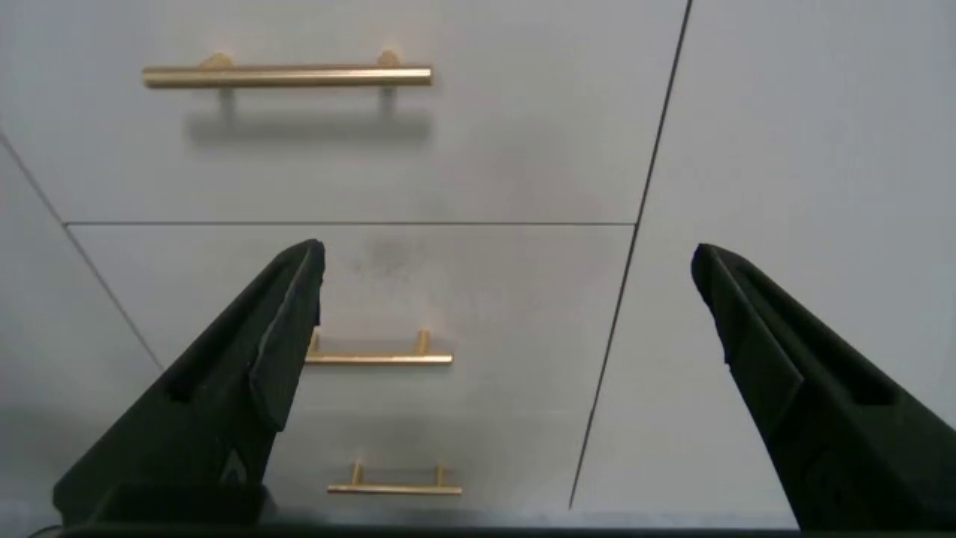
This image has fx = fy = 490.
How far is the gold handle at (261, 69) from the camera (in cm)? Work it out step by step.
Real size ≈ 15.4 cm
Edge pixels: (142, 71), (430, 68)
Size in pixels = √((430 - 142)² + (71 - 68)²) = 288 px
Depth = focal length · real size / size in pixels = 490 · 15.4 / 288 = 26.2 cm
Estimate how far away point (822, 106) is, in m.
0.32
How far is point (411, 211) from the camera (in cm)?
35.8
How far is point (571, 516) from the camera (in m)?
0.72
